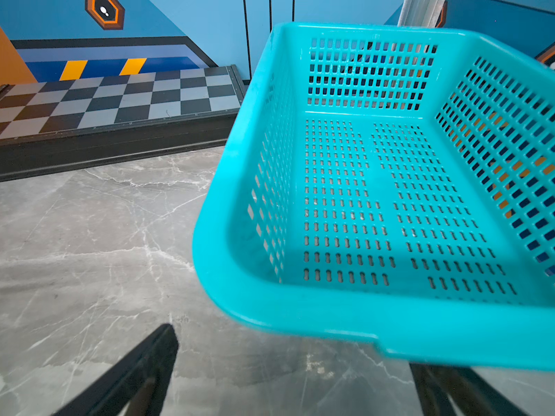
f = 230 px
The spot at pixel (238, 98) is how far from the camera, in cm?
31.3 cm
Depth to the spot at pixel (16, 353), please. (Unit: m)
0.162 m
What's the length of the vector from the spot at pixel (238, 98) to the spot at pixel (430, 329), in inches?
12.4 in
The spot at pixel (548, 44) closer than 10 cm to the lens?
no
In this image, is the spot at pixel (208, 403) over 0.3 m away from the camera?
no
